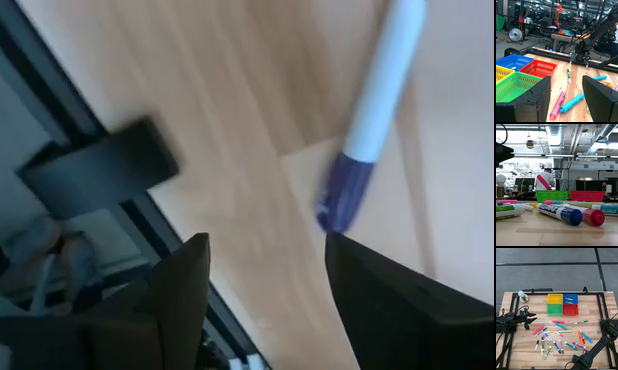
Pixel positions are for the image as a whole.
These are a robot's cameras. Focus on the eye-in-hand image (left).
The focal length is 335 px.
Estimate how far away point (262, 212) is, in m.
0.140
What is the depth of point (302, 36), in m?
0.102
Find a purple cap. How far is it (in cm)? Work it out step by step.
Position in the image: (348, 191)
Edges: (326, 189), (360, 201)
Apparent span = sqrt((360 - 326)^2 + (201 - 189)^2) = 36 px
Real span ≈ 1.3 cm
Distance from the camera = focal length * real span / apparent span = 335 * 1.3 / 36 = 12.1 cm
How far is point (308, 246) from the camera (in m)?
0.149
